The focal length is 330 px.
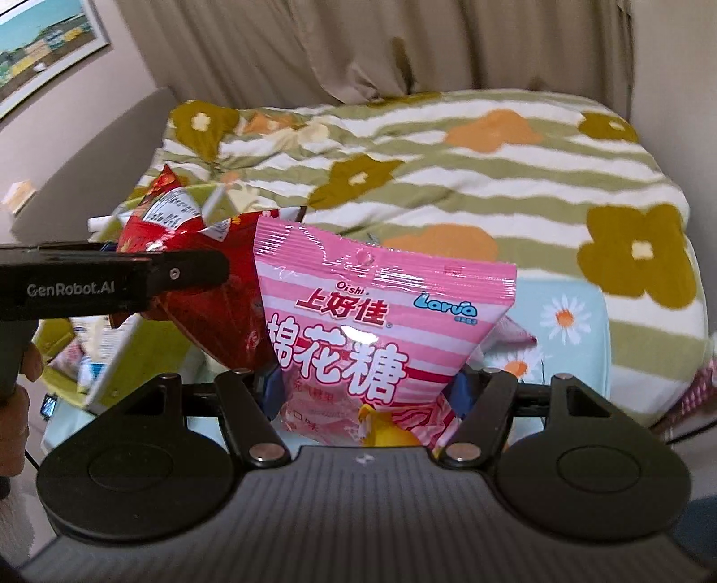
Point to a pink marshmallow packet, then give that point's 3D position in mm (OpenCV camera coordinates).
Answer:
(372,332), at (3, 18, 112)

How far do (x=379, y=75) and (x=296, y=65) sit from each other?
0.387 meters

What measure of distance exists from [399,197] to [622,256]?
49.0 cm

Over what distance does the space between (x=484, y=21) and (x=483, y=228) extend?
36.17 inches

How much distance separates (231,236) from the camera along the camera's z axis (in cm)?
16.5

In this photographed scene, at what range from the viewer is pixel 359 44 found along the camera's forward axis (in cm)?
106.0

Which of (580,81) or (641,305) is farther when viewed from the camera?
(580,81)

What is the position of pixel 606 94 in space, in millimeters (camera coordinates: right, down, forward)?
(964, -731, 906)

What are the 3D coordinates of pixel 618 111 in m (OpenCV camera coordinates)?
(0.995, -0.654, 0.890)

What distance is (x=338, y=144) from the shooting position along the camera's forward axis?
1016mm

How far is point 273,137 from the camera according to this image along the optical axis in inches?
42.72

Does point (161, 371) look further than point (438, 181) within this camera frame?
No

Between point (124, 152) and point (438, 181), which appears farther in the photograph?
point (124, 152)

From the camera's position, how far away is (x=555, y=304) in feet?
0.958

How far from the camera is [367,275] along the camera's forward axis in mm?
121

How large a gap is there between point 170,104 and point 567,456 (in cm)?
193.3

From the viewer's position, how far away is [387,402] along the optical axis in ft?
0.358

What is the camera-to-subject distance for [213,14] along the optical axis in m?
1.030
